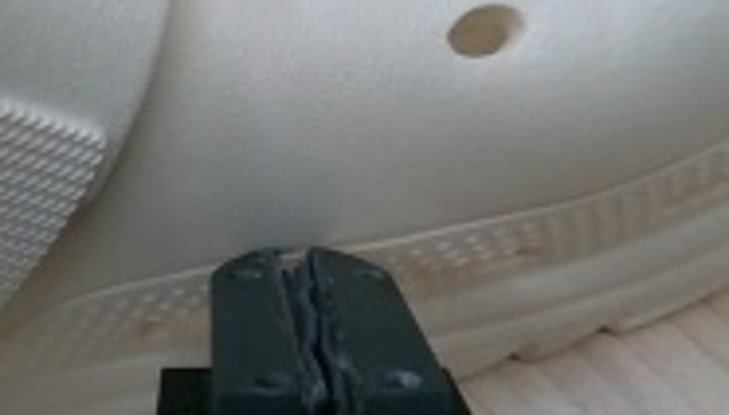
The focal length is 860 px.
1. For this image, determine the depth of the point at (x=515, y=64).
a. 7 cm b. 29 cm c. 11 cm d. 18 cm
c
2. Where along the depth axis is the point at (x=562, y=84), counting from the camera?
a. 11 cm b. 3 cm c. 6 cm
a
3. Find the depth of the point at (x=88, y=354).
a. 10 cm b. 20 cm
a
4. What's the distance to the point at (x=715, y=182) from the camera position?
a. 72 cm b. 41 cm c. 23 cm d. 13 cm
d
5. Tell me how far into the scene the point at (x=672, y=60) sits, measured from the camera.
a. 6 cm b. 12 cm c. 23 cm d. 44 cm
b
